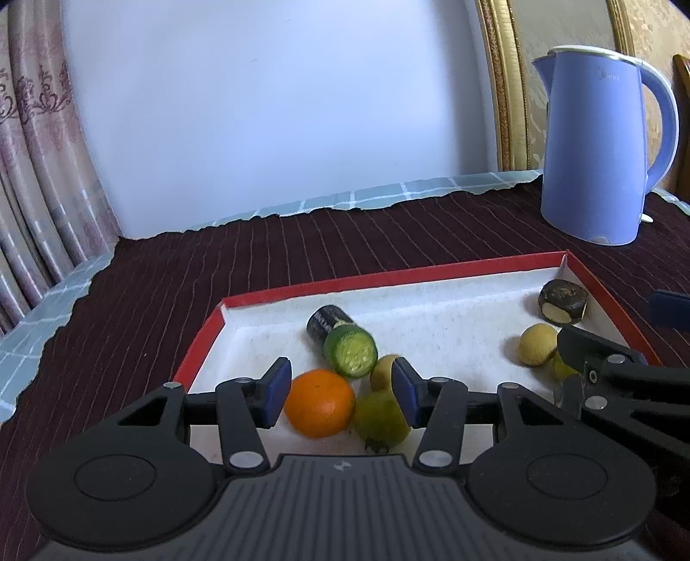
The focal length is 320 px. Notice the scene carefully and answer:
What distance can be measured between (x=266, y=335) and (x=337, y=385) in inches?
4.49

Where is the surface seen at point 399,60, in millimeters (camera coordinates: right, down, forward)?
(130, -524, 607)

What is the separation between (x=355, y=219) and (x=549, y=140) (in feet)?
0.949

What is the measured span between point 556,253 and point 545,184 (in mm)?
172

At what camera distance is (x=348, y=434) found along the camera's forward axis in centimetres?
18.5

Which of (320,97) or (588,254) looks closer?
(588,254)

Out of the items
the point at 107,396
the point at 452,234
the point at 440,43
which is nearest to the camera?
the point at 107,396

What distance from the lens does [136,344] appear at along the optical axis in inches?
11.94

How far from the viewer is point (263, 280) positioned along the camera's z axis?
0.362 metres

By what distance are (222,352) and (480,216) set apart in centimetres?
34.6

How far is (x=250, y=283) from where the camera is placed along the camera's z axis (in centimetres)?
36.1

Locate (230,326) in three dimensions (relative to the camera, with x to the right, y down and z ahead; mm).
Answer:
(-101, 35, 277)

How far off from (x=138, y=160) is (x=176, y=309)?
778 mm

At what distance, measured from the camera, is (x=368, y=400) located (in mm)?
171

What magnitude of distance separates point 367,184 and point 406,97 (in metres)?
0.250

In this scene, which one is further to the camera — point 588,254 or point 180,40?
point 180,40

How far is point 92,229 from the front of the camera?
35.37 inches

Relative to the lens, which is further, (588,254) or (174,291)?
(174,291)

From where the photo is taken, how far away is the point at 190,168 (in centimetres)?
82.6

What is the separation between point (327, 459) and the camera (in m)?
0.061

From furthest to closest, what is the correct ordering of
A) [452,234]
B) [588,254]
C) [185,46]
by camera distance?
[185,46], [452,234], [588,254]

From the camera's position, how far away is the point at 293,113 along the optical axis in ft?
2.345

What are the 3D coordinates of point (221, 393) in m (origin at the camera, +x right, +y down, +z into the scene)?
(-0.038, 0.033, 0.092)
